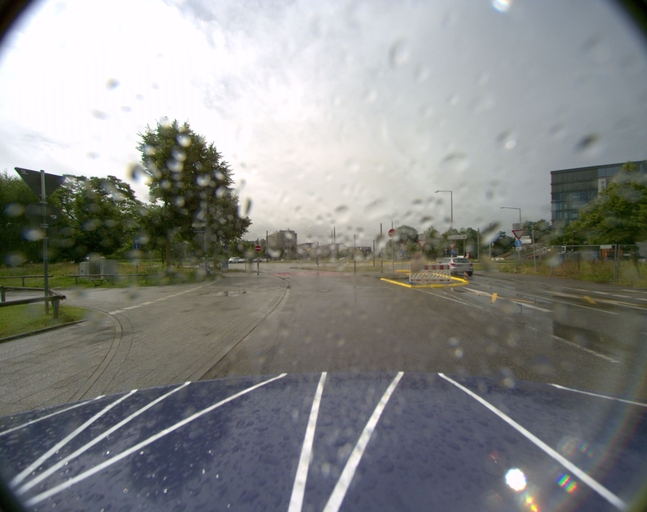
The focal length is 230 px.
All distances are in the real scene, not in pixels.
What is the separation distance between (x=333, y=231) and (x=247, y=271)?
133 ft

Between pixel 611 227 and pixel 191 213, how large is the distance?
5262 cm

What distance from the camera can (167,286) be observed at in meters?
13.8

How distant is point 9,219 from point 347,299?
35862mm

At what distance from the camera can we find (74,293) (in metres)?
11.6

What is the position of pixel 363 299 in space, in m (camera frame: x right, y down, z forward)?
(1.46, 1.57, 8.67)

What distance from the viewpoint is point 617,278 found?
10.9m

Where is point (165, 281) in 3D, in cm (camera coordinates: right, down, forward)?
(-1050, 153, 1493)

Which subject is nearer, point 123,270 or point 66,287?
point 66,287

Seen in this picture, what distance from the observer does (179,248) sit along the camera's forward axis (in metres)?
34.7

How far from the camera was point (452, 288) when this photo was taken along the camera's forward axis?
11237 mm

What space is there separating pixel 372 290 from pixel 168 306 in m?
8.28

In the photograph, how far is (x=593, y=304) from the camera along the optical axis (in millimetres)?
7550

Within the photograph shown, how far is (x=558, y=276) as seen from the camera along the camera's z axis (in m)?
14.2

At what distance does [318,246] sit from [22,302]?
80.1 feet

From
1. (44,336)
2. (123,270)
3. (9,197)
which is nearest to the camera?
(44,336)

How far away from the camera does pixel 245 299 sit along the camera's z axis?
913 cm

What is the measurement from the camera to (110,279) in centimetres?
1531

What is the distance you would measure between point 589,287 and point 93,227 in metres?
41.5

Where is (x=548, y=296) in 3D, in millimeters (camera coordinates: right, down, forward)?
(8911, 1503, 9052)

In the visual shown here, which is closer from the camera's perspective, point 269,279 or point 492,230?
point 269,279

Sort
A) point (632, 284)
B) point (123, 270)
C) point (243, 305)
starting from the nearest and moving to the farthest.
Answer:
point (243, 305), point (632, 284), point (123, 270)

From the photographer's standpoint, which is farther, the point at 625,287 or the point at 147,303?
the point at 625,287
